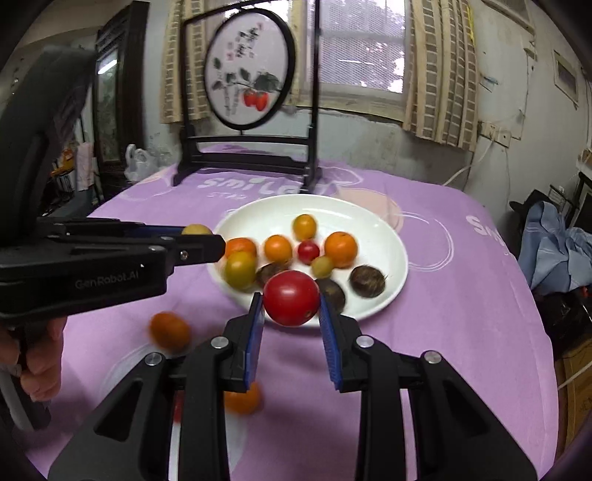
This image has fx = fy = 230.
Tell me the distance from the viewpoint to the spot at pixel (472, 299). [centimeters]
22.6 cm
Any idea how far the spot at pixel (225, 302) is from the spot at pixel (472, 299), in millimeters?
315 mm
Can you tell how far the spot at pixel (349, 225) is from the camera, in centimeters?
35.1 cm
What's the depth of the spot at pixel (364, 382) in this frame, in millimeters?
61 mm
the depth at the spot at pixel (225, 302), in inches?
9.5 in
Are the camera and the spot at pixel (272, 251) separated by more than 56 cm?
No
